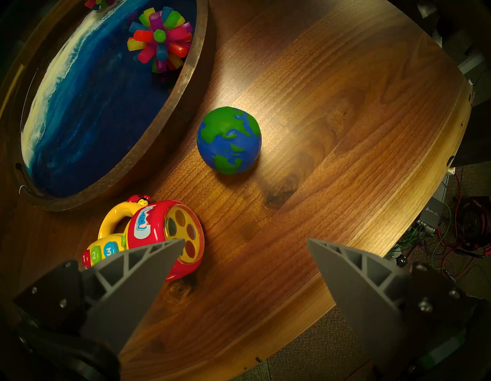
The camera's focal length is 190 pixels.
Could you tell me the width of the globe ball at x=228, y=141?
0.060 metres or so.
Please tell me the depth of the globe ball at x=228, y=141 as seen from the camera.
Depth: 0.156 metres.
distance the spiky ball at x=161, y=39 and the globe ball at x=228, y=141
My estimate is 0.135 metres.
